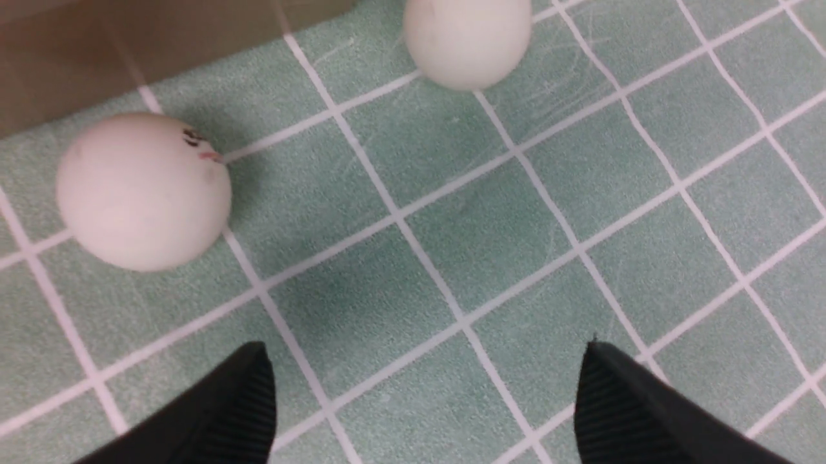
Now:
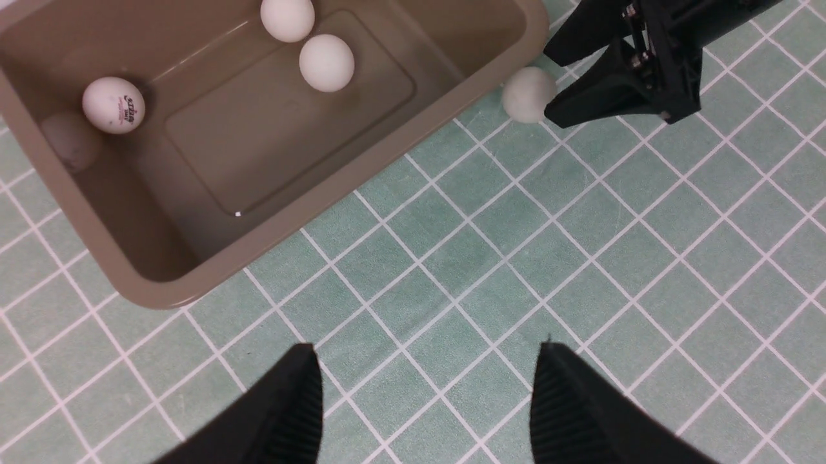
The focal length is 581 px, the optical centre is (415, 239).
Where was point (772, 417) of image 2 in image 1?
out of view
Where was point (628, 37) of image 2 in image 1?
out of view
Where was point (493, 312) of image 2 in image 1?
out of view
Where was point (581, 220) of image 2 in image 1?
[525, 336]
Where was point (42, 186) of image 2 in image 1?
out of view
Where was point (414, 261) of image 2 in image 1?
[81, 378]
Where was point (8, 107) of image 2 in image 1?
out of view
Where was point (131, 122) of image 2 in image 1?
out of view
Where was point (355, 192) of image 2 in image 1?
out of view
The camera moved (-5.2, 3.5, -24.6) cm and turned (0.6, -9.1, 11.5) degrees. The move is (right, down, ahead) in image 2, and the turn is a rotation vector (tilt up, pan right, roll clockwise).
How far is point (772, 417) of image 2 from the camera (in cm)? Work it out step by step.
Same point in image 1: out of view, so can't triangulate
Depth ≈ 37.8 cm
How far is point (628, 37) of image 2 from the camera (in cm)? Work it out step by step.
Same point in image 1: out of view, so can't triangulate
Depth ≈ 39.4 cm
